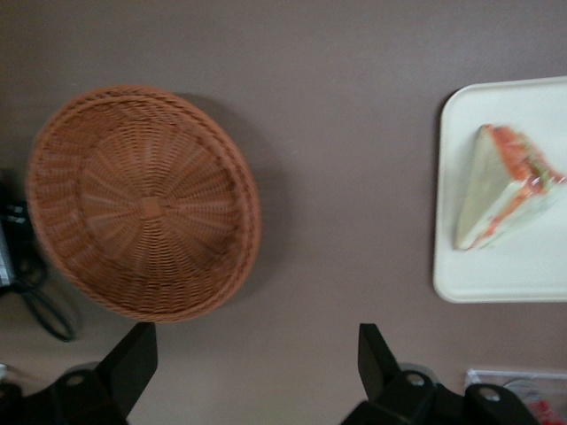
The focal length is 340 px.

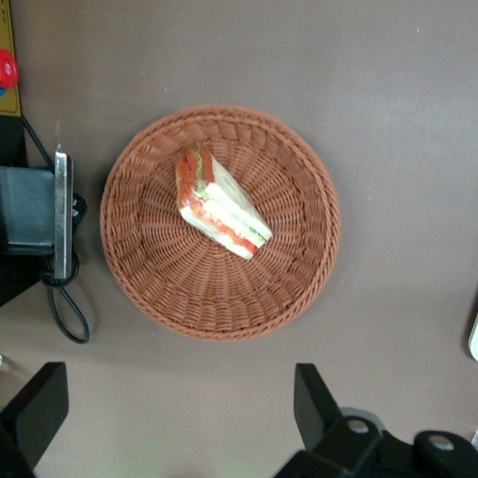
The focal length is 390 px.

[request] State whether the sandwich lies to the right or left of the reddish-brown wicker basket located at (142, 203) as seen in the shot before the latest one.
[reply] Right.
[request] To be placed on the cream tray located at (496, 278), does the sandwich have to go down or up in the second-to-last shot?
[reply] Down.
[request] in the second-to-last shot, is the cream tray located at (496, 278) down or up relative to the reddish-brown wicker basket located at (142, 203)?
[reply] Down.
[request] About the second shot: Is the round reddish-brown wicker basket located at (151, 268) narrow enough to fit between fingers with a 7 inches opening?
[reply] No.
